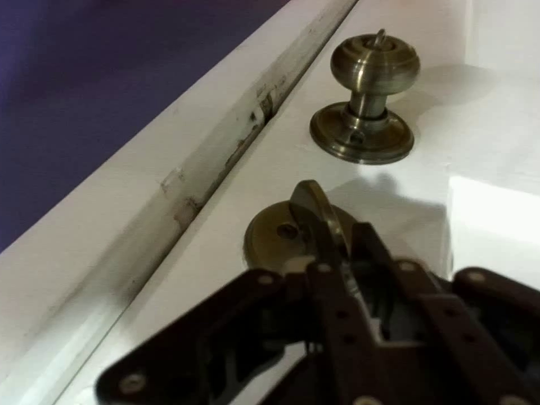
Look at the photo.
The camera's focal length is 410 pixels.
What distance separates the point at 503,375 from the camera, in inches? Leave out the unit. 3.0
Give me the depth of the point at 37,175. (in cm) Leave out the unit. 23.7
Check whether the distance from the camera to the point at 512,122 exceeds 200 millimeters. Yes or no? Yes.
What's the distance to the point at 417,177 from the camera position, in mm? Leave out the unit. 258
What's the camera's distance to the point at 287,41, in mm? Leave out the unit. 344
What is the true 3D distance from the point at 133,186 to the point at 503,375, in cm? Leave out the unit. 17.1
